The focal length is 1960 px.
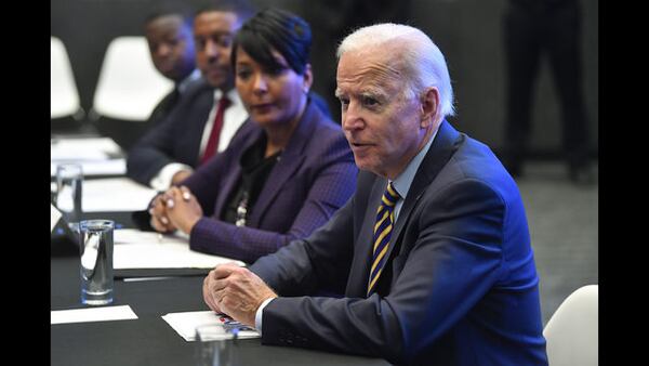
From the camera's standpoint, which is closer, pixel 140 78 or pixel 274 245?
pixel 274 245

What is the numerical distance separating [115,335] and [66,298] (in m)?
0.71

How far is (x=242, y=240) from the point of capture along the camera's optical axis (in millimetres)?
5855

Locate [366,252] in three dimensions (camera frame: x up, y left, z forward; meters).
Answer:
(-0.17, -0.10, 4.66)

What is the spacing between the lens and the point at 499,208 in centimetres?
402

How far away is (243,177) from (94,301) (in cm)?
197

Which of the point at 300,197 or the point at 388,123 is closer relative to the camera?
the point at 388,123

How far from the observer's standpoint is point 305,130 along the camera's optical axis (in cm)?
632

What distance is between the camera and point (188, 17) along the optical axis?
34.5 feet

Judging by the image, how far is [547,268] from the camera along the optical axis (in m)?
11.5

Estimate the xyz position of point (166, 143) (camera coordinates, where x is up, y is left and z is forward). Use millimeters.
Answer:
(186, 748, 9250)

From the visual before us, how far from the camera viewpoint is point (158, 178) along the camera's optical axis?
8344mm

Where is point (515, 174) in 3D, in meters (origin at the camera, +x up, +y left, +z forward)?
(0.07, -1.70, 17.44)

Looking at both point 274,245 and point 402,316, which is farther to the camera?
point 274,245

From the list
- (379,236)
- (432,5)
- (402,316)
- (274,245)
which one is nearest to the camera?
(402,316)

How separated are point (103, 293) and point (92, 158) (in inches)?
195

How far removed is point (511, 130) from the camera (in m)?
17.3

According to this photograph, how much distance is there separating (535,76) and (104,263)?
1264cm

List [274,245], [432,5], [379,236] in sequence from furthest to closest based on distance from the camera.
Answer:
[432,5] → [274,245] → [379,236]

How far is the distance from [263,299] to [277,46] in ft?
7.13

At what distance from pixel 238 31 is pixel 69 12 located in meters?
11.0

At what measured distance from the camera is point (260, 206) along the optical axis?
633 cm

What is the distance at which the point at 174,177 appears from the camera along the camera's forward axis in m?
8.31
